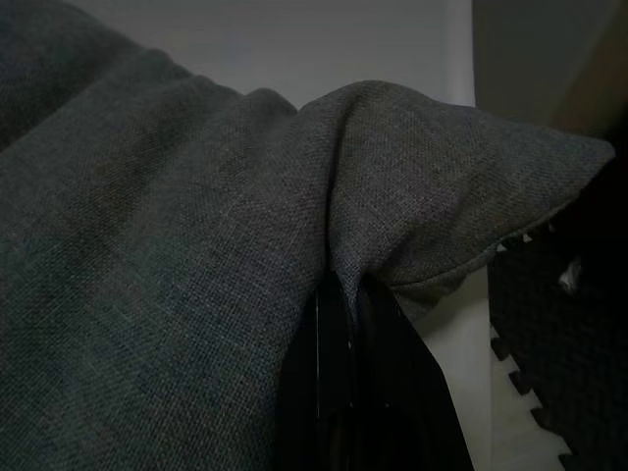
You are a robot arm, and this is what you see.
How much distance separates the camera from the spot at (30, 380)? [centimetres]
8.4 cm

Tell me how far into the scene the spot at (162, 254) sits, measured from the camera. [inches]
3.7 in

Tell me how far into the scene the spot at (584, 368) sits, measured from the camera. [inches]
22.3 in

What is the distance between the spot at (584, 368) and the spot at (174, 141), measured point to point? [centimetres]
65.8 cm

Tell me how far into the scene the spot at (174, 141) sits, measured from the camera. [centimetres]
12.6 cm

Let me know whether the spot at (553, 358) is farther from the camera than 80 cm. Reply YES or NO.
NO

